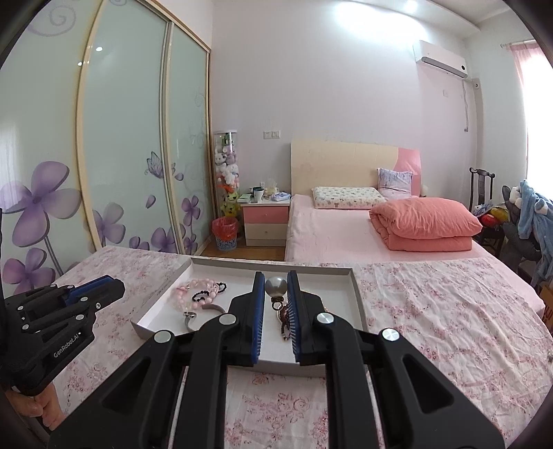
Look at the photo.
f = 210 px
Query: How far is the silver ball at pixel 275,286 from me, looking through this camera? Tell me briefly.
Result: The depth of the silver ball at pixel 275,286 is 118 mm.
Query: At what distance from the camera does the surface at 314,331 appear? Tell me briefly.
Result: The camera sees the surface at 314,331 at a depth of 74 mm.
Query: depth of the surface at 392,246
Tell me briefly.
Result: Measured from the camera, the surface at 392,246 is 1100 mm away.
Query: Assess if the surface at 242,105 is at a larger distance from the camera than the surface at 358,210. (yes/no)
Result: yes
Query: Guess how far the surface at 336,277 is from the lens. Tell me briefly.
Result: The range from the camera to the surface at 336,277 is 377 mm.
Query: Assess if the surface at 163,334 is at a larger distance from the camera than the surface at 307,121. (yes/no)
Result: no
